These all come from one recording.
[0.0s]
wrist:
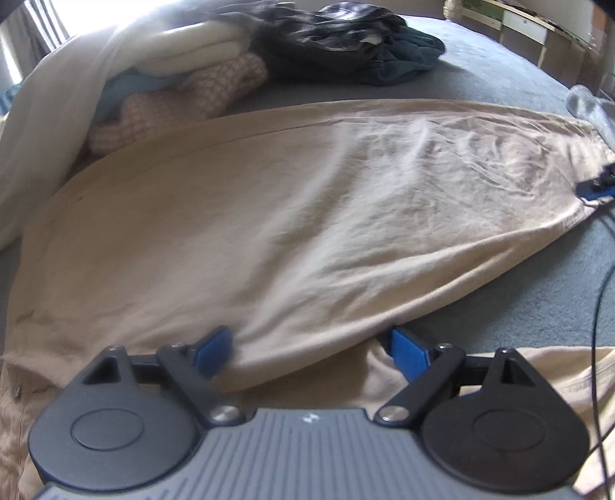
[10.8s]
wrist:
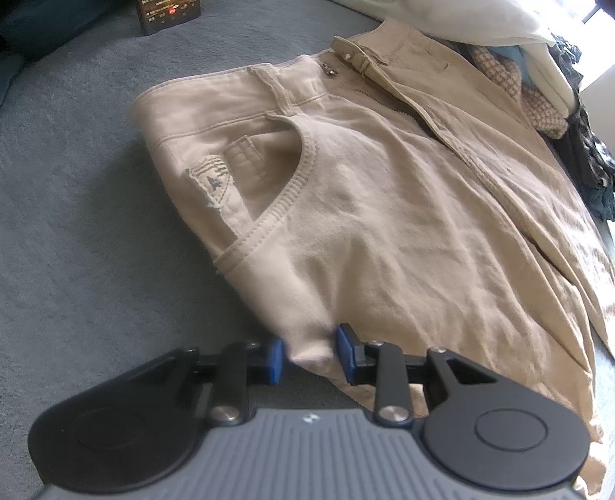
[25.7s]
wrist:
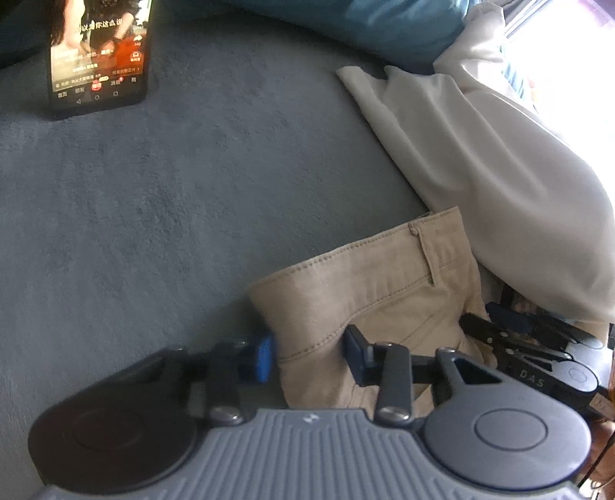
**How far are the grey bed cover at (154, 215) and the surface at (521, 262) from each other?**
About 302 mm

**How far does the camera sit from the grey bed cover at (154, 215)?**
About 139 mm

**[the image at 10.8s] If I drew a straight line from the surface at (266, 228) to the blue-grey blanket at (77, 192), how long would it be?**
About 138 mm

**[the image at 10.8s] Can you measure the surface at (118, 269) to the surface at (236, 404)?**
About 124 mm

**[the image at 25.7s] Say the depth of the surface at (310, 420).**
About 58 mm

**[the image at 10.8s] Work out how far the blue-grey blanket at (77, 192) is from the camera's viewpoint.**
About 146 mm

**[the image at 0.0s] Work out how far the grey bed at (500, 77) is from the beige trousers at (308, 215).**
About 458 mm

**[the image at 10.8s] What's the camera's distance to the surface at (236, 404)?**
About 65 mm

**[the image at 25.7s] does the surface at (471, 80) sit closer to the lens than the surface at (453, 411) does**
No

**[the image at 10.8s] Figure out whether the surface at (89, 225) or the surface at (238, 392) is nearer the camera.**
The surface at (238, 392)

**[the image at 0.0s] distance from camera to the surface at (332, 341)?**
About 133 mm

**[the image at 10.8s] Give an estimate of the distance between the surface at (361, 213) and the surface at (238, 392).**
About 115 mm

